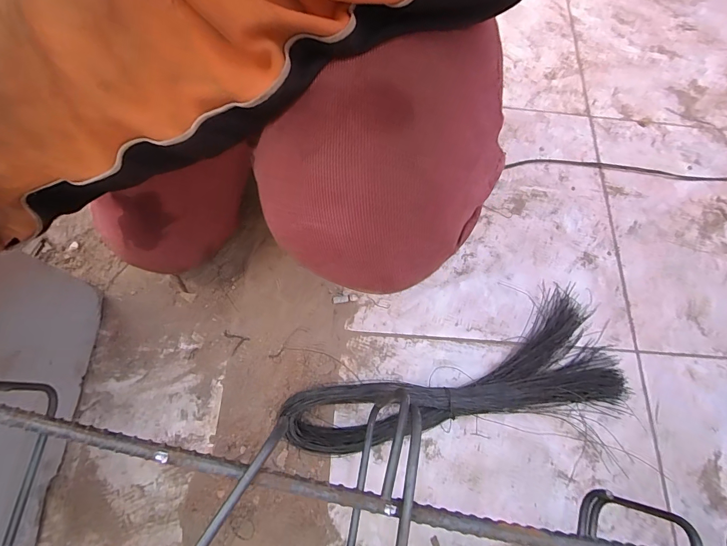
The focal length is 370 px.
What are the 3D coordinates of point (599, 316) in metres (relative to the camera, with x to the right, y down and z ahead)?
(0.325, 0.059, 0.504)

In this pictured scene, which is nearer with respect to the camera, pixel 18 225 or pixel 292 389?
pixel 18 225

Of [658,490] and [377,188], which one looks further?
[658,490]

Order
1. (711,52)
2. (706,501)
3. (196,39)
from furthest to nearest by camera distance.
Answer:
(711,52) → (706,501) → (196,39)

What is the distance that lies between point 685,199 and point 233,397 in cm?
75.6

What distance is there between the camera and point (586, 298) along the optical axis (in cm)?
50.7

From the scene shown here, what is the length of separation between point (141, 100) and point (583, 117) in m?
0.701

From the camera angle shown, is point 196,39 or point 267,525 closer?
point 196,39

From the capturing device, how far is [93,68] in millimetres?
152

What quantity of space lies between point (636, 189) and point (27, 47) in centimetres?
73.4

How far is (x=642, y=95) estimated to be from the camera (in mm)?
677

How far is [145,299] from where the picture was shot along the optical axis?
47.3 cm

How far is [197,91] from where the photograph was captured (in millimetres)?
160

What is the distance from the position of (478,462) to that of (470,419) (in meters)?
0.048

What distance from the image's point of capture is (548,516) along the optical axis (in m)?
0.417

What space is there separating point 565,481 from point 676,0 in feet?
3.388

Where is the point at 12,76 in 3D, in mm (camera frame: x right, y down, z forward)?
(-146, -82, 152)

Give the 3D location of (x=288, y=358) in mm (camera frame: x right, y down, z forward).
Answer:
(-95, 108, 462)

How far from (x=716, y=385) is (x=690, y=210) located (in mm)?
279

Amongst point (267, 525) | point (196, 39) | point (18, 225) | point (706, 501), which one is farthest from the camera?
point (706, 501)

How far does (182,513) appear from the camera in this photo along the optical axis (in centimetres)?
39.8

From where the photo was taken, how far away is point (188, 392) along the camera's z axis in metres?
0.439

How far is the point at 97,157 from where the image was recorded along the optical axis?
7.11 inches
